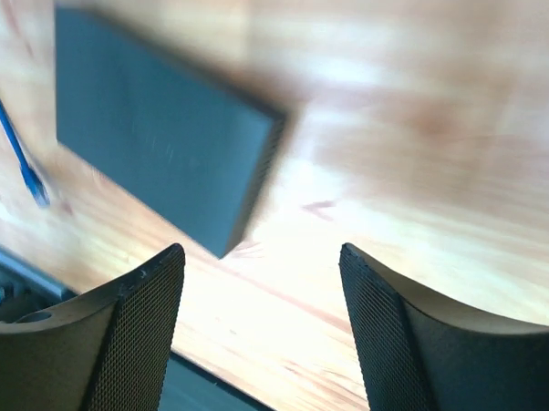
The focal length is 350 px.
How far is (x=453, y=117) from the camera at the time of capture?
156 millimetres

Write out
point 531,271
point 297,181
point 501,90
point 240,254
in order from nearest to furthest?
point 501,90, point 531,271, point 297,181, point 240,254

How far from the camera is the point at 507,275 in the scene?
0.17m

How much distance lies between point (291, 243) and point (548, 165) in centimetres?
13.5

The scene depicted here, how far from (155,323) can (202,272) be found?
170 millimetres

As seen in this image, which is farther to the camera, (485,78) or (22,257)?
(22,257)

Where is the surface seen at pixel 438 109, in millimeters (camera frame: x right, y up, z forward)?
(73, 43, 158)

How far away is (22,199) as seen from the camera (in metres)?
0.38

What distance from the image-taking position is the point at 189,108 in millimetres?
192

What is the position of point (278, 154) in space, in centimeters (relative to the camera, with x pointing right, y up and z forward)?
(0.2, 3.0, 20.5)

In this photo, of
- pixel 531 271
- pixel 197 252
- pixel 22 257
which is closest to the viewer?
pixel 531 271

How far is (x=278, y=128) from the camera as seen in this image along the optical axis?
7.32 inches

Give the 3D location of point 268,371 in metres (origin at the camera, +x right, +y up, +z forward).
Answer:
(-0.005, -0.135, 0.287)

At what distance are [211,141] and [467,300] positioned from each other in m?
0.16

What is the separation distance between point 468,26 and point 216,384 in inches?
13.14

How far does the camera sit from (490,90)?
0.15 meters

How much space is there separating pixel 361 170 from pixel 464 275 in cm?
7.5

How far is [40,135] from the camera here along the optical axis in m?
0.31

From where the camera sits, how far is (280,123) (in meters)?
0.18

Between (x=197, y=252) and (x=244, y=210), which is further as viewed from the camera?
(x=197, y=252)

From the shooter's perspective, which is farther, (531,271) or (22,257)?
(22,257)

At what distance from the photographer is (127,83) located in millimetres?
206

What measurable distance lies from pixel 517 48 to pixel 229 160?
0.444 ft
